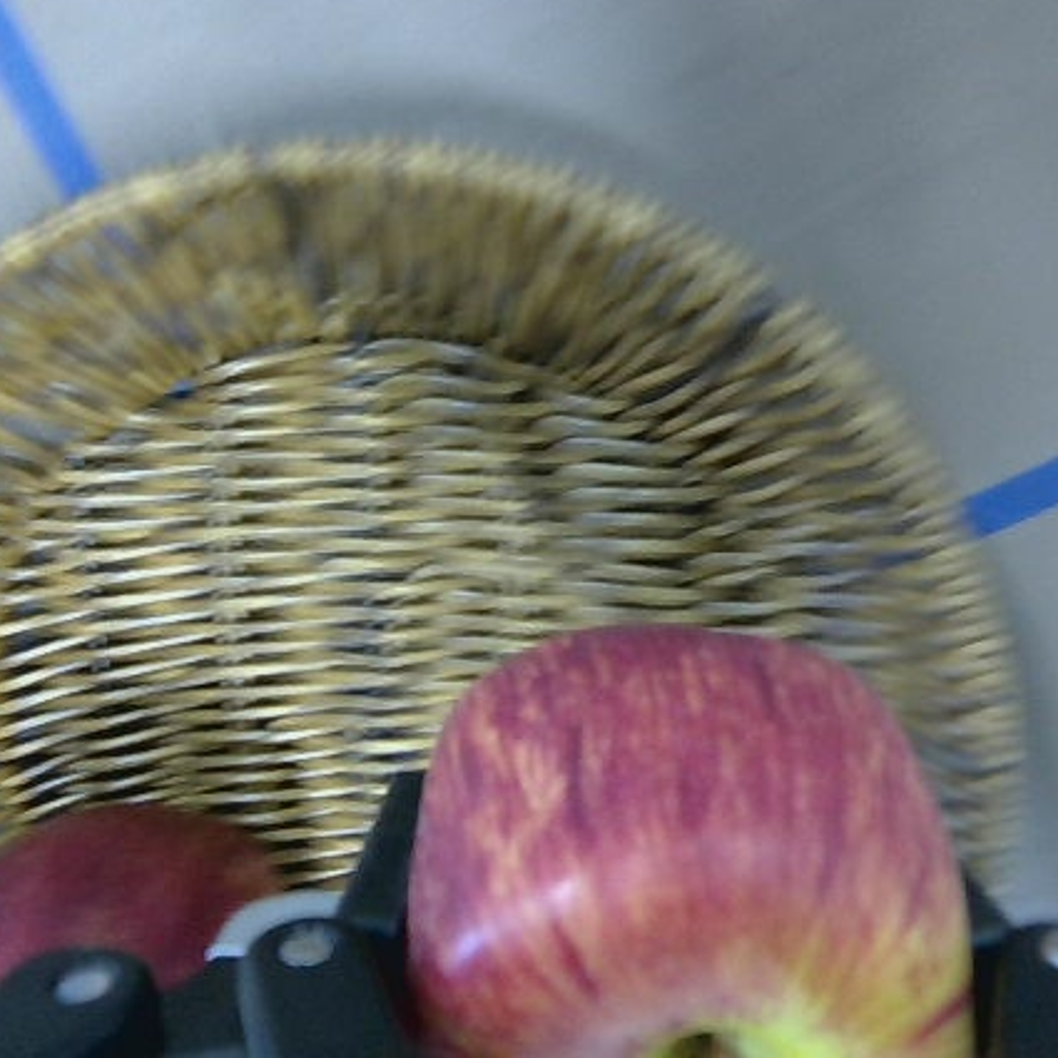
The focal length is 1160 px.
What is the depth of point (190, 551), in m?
0.272
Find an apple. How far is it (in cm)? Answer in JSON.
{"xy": [685, 852], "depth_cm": 10.3}
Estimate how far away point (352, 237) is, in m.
0.235
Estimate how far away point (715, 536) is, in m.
0.265
